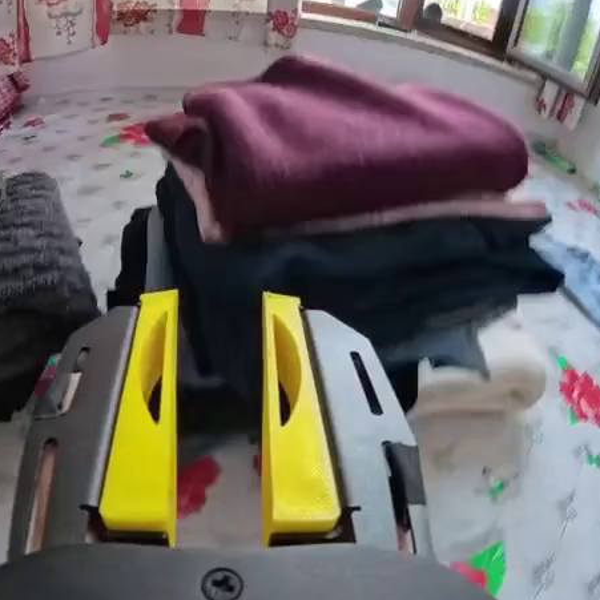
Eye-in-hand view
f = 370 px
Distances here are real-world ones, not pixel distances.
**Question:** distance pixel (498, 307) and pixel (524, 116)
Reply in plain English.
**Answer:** The 3D distance between pixel (498, 307) and pixel (524, 116) comes to 198.6 centimeters.

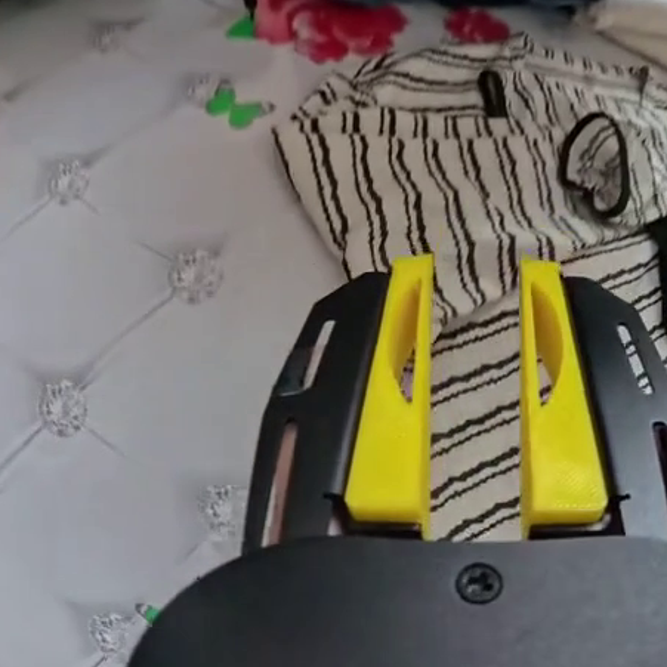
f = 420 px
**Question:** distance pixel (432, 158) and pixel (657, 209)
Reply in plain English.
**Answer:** The 3D distance between pixel (432, 158) and pixel (657, 209) comes to 22.9 centimeters.

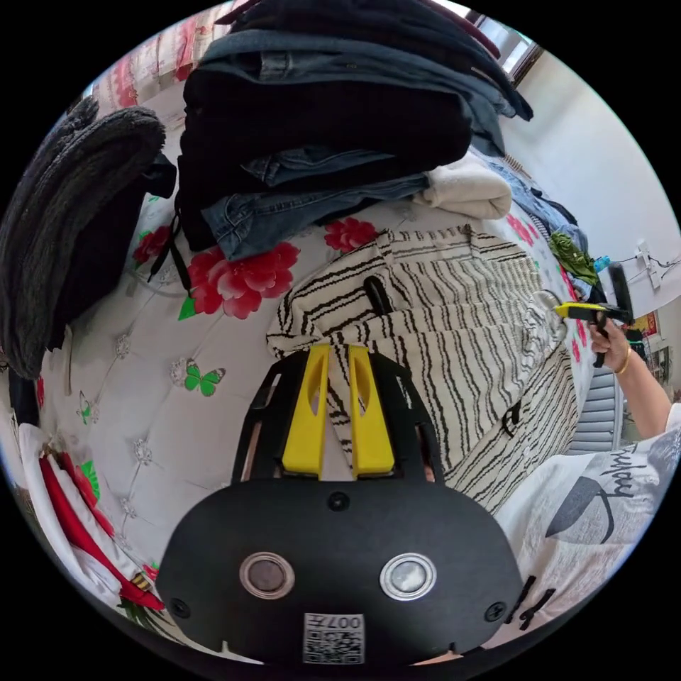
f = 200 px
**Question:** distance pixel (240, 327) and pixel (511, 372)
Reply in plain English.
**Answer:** The 3D distance between pixel (240, 327) and pixel (511, 372) comes to 36.3 centimeters.

